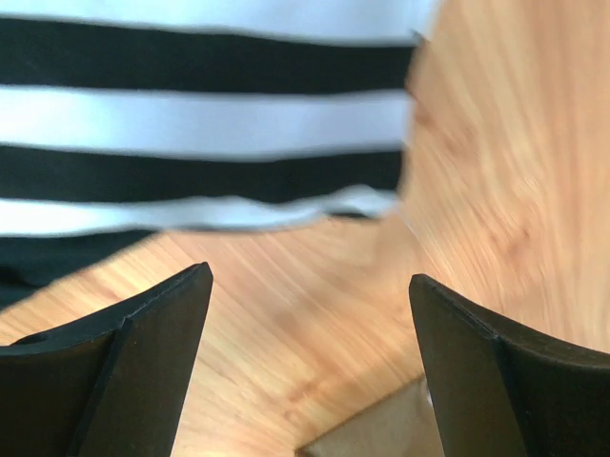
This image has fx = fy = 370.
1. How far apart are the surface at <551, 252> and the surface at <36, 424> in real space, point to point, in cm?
27.8 cm
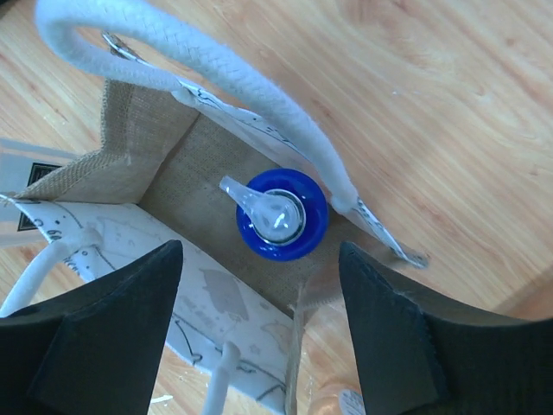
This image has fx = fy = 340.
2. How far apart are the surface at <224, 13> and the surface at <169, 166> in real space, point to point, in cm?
16.5 cm
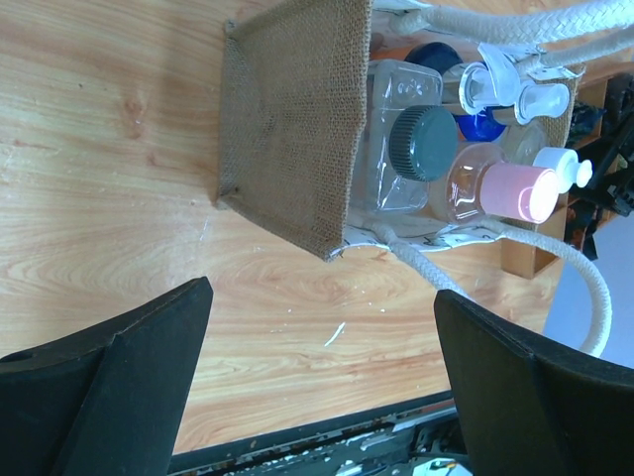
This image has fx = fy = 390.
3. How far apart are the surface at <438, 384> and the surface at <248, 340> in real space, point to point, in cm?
35.3 cm
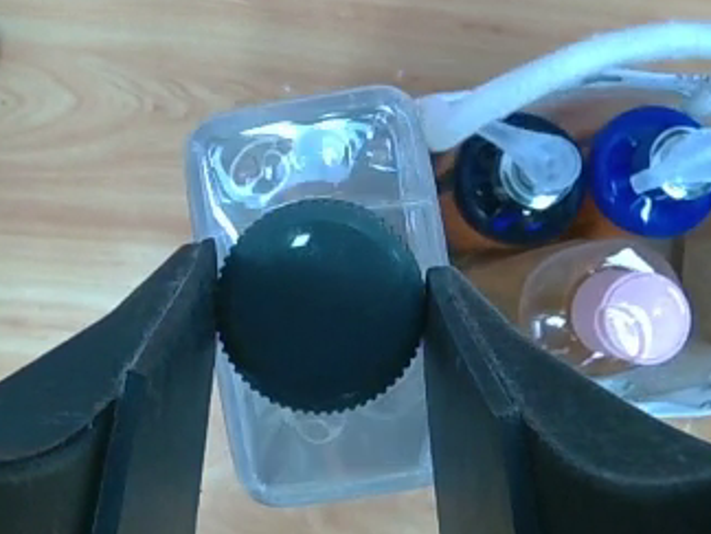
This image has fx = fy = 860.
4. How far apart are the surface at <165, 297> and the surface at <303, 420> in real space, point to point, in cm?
4.9 cm
